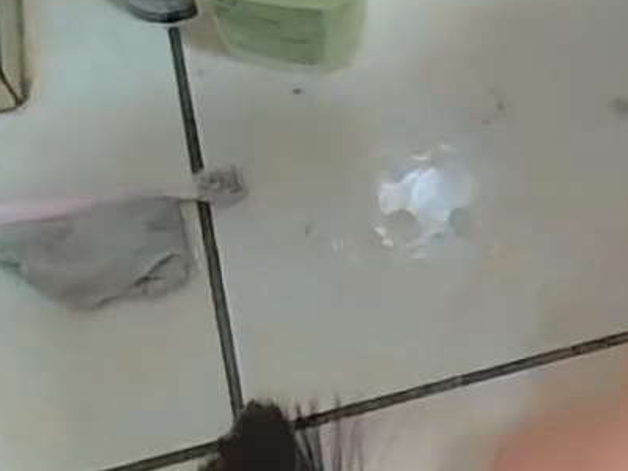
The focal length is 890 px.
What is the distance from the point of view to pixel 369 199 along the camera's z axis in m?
0.480

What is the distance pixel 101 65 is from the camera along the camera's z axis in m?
0.523

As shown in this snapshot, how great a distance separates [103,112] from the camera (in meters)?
0.509

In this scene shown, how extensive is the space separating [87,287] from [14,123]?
0.365ft

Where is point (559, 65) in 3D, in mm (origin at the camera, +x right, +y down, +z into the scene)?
(147, -101, 514)

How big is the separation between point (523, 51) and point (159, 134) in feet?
0.716

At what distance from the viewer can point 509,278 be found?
0.462 metres

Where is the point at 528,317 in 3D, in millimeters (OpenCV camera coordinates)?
(110, 42, 454)

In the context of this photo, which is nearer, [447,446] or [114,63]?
[447,446]

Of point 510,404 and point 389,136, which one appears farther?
point 389,136

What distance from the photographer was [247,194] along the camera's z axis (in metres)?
0.479

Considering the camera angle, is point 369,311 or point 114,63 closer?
point 369,311

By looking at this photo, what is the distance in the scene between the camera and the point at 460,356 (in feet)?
1.478

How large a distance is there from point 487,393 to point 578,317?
0.205ft

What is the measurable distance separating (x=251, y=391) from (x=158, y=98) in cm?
17.6

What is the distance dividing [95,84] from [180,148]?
6.9 cm

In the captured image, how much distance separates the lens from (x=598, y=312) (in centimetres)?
45.0

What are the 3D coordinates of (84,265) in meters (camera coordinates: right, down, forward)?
(-0.109, 0.013, 0.447)

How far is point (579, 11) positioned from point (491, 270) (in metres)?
0.187

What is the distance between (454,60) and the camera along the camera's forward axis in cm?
51.5

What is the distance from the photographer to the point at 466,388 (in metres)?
0.441
